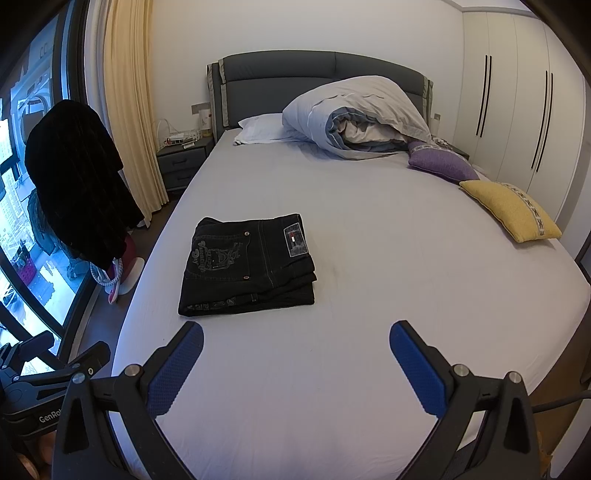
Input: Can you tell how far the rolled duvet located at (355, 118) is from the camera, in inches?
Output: Around 37.3 in.
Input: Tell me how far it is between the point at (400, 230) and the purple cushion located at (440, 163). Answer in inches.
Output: I'd say 26.9 in.
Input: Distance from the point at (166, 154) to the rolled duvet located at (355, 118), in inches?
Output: It comes to 57.8 in.
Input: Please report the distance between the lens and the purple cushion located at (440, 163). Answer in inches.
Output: It's roughly 35.2 in from the lens.
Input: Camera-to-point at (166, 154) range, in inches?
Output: Roughly 59.1 in.
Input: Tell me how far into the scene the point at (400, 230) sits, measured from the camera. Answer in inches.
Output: It's roughly 21.7 in from the lens.
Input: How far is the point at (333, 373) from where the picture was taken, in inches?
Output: 11.1 in, roughly.
